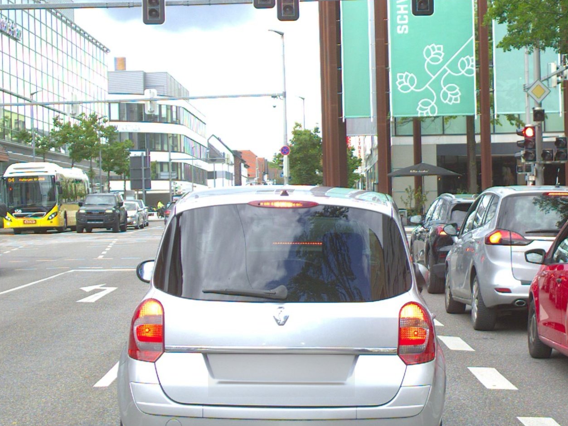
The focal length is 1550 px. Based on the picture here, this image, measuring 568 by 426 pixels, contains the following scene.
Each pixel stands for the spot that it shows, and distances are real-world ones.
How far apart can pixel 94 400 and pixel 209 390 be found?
402cm

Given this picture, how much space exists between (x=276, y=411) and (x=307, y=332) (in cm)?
40

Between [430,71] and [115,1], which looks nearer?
[115,1]

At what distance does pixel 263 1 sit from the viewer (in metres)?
35.6

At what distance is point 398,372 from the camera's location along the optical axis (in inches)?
296

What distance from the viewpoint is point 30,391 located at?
39.2 feet

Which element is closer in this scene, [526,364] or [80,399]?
[80,399]

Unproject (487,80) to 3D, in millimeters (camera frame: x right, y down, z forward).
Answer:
(8604, -5539, 65504)

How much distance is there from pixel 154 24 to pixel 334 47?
147ft

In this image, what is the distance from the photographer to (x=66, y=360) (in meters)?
14.3

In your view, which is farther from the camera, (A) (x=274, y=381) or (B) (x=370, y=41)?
(B) (x=370, y=41)

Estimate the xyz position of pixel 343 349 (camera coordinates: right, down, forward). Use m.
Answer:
(0.29, 0.65, 7.48)

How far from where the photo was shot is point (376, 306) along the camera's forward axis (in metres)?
7.50

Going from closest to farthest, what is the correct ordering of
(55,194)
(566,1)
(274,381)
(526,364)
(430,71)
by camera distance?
(274,381) → (526,364) → (566,1) → (430,71) → (55,194)

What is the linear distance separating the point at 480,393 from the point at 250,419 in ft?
15.7

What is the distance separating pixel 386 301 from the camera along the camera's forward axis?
751cm

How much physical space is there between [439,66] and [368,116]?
143 inches

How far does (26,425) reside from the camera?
10284 millimetres

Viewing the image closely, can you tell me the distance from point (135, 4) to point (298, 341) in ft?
94.4

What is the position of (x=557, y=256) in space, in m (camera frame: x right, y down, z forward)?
(2.48, 0.39, 13.99)

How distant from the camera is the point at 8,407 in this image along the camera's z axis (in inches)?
434

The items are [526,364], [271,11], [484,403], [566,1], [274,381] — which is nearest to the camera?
[274,381]

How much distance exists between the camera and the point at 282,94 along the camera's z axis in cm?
6611
